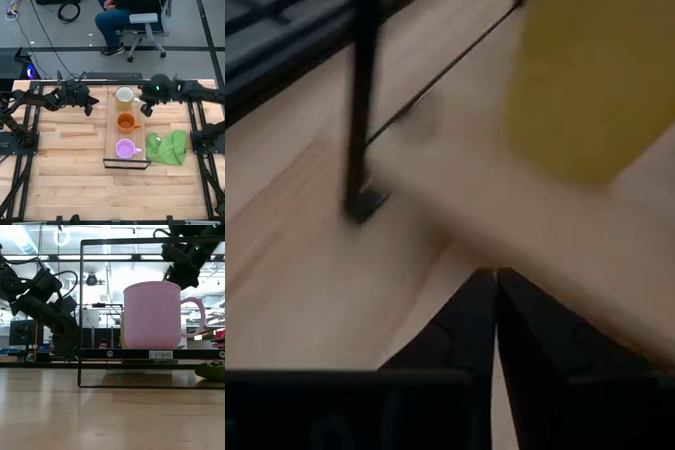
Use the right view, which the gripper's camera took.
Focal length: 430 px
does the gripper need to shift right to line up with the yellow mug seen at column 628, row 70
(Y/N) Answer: Y.
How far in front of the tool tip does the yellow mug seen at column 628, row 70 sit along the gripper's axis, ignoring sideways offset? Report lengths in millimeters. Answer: Roughly 63 mm.
